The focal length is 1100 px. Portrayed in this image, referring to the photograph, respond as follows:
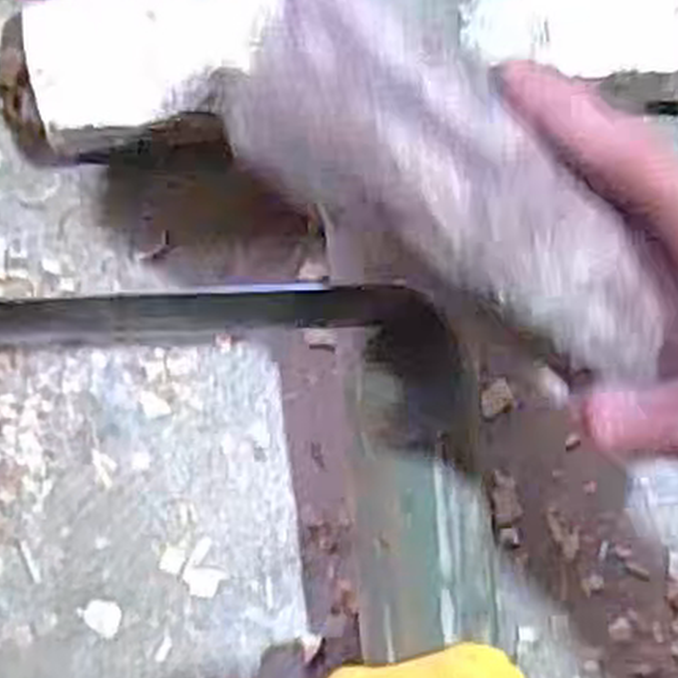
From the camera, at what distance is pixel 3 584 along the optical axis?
1.606 ft

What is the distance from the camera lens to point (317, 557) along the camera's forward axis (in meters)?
0.498

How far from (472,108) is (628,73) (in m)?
0.170

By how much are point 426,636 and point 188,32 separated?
0.840 feet

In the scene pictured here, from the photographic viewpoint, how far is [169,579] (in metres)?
0.494

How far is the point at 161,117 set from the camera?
0.440m

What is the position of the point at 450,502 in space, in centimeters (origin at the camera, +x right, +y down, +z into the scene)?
(4.3, 6.3, 42.2)

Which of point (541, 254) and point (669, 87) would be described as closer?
point (541, 254)

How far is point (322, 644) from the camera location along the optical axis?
1.623 feet

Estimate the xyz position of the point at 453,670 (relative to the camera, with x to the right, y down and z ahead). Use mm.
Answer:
(44, 127, 419)

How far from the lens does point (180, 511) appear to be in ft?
1.624

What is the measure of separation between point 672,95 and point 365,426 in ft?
0.614

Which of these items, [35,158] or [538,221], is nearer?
[538,221]

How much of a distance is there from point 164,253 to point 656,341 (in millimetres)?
260

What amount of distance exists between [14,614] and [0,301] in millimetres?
138

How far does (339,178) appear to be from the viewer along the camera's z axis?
1.027 ft

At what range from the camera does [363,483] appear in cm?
43.1

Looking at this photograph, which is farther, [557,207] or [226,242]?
[226,242]

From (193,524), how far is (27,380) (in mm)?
97

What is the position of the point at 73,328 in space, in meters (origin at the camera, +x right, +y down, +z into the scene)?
(-0.117, -0.004, 0.488)

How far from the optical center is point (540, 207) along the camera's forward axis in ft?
0.972
